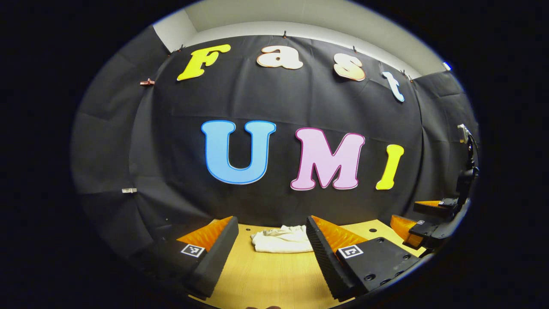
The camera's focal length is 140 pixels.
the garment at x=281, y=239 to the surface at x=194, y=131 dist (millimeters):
729
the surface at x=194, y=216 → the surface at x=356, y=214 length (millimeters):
990
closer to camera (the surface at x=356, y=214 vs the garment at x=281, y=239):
garment at x=281, y=239
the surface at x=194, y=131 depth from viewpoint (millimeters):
576
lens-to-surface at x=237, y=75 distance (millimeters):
557
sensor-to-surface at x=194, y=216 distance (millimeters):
672
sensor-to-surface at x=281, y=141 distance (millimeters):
592
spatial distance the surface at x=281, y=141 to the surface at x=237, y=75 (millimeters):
446
